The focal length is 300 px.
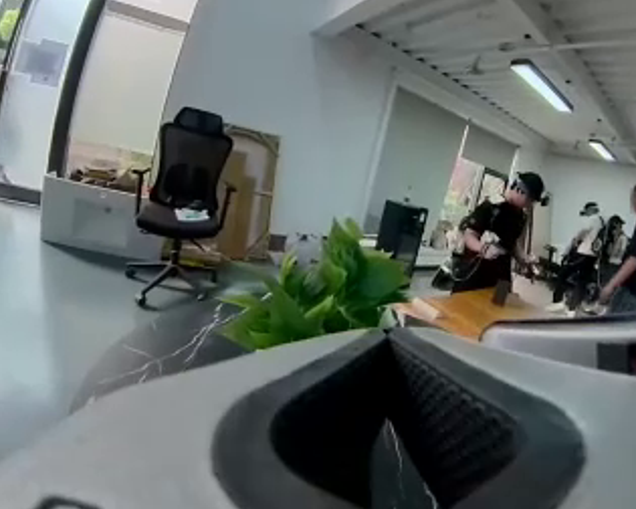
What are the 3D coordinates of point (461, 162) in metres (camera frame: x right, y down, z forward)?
(2.247, -1.414, 4.286)

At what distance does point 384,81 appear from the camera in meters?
3.238

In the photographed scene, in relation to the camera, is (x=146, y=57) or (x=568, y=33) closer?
(x=568, y=33)

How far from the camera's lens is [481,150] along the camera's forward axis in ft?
14.300

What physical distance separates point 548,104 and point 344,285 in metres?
4.524

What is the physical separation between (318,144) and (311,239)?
3.539ft

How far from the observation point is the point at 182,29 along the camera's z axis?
246.4cm

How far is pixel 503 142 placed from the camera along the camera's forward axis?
175.27 inches

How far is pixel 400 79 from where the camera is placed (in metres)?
3.320

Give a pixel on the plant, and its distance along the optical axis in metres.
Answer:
(318,289), 0.428 metres

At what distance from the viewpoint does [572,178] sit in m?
4.351

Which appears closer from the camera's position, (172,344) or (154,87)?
(172,344)

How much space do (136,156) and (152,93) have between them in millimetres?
621

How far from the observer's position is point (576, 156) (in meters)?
4.234

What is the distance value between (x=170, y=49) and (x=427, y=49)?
279.3cm

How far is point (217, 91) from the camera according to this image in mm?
2641

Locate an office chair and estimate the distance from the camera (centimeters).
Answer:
(186,196), 220.3 centimeters

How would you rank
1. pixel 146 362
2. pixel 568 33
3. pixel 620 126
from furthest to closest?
pixel 620 126, pixel 568 33, pixel 146 362

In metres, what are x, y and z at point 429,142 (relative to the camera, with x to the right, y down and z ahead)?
(1.559, -1.581, 3.925)
